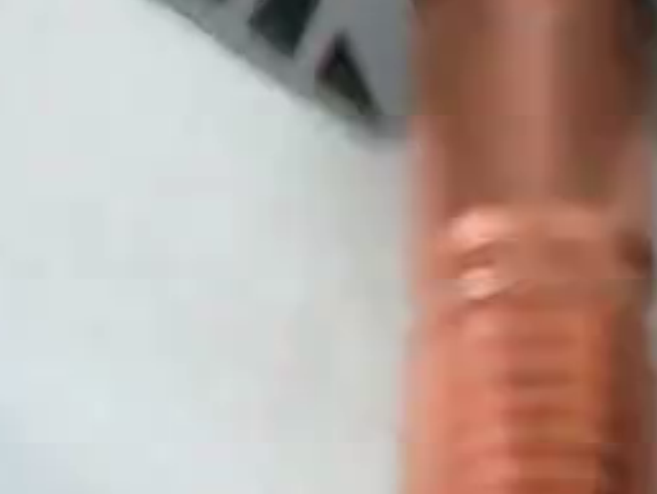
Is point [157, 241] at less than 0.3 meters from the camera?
Yes.
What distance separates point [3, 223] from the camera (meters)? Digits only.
0.120
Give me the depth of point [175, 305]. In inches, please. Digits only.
5.0
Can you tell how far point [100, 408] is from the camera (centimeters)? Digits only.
13.4
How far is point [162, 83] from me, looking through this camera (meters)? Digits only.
0.115
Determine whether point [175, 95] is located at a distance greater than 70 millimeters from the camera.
Yes.
